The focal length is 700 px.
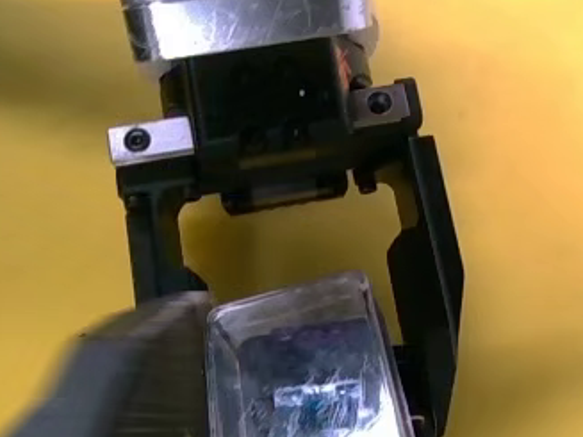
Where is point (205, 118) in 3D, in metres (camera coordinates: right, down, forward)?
(-0.019, -0.022, 0.158)

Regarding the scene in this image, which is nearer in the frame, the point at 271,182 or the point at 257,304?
the point at 257,304

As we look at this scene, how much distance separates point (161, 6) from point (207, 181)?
0.062 meters

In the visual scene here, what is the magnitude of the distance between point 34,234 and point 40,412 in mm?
148

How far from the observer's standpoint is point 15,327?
0.624 ft

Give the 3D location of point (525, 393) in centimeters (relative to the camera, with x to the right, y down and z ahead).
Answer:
(6.1, 4.6, 17.8)

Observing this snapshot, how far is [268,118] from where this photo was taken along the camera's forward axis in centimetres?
15.8

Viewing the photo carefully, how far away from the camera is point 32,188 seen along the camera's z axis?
217 millimetres

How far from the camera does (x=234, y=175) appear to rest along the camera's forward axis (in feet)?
0.580

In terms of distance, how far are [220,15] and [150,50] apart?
0.014 meters

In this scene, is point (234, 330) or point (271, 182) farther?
point (271, 182)

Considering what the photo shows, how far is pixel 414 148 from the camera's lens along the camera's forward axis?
0.175 m

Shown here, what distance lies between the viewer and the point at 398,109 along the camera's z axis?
16.9 centimetres

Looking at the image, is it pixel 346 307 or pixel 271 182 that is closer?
pixel 346 307

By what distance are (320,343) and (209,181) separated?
0.187 ft

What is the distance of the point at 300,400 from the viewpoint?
13.6cm

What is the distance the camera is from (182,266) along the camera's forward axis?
173mm

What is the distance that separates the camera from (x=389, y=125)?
0.556 feet

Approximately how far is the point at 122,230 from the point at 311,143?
74mm

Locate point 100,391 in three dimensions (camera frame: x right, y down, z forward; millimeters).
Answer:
(-19, 17, 71)
